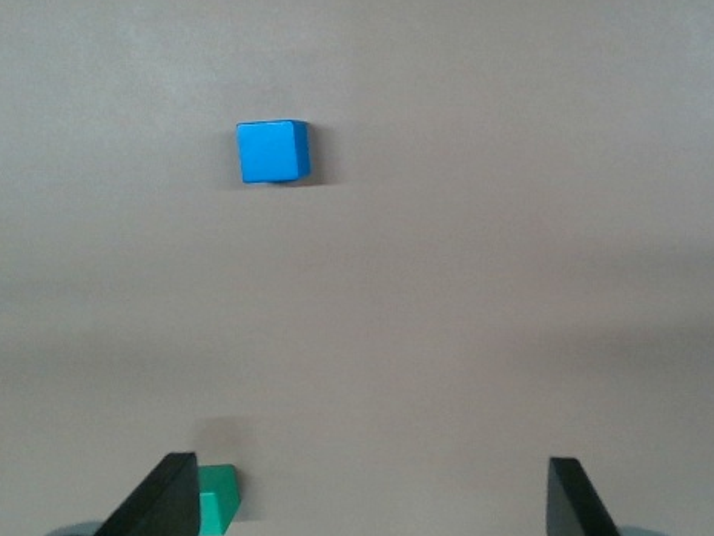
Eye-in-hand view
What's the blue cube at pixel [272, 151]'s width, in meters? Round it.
roughly 0.06 m
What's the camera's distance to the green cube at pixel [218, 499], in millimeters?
roughly 571 mm
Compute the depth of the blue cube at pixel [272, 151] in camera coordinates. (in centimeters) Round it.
roughly 49 cm
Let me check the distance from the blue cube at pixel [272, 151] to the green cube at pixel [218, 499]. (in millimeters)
roughly 340 mm
